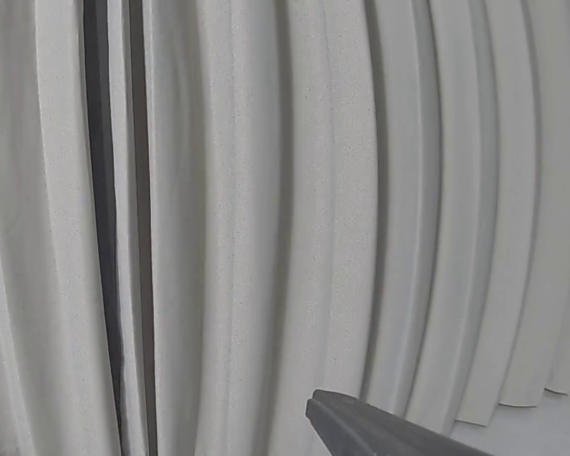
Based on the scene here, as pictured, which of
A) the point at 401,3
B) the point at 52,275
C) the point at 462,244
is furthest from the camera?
the point at 462,244

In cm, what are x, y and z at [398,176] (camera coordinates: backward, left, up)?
(-87.1, -26.1, 11.3)

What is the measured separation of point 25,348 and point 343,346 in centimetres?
72.1

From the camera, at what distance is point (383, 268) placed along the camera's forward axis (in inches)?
35.23

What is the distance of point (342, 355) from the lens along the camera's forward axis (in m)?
0.890

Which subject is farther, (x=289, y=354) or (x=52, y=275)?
(x=289, y=354)

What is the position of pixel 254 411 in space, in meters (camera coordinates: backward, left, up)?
(-0.854, 0.050, -0.437)

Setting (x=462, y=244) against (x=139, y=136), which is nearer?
(x=139, y=136)

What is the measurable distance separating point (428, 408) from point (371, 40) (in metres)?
0.981

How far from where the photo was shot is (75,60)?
1.855 ft

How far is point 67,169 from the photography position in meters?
0.610

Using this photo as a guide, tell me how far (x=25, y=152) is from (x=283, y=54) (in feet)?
1.918

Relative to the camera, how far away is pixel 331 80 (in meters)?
0.802

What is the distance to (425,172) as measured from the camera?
87.8cm

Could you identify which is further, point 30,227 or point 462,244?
point 462,244

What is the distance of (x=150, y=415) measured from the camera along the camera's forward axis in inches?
29.14

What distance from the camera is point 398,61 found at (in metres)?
0.829

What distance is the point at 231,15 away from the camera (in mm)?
687

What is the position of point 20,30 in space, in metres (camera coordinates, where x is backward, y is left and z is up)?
(-0.558, 0.505, 0.418)

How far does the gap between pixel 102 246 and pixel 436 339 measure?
35.05 inches

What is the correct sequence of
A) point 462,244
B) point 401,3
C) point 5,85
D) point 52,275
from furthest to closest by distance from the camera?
point 462,244, point 401,3, point 52,275, point 5,85

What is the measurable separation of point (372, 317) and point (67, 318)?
70.6 centimetres

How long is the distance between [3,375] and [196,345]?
1.652ft
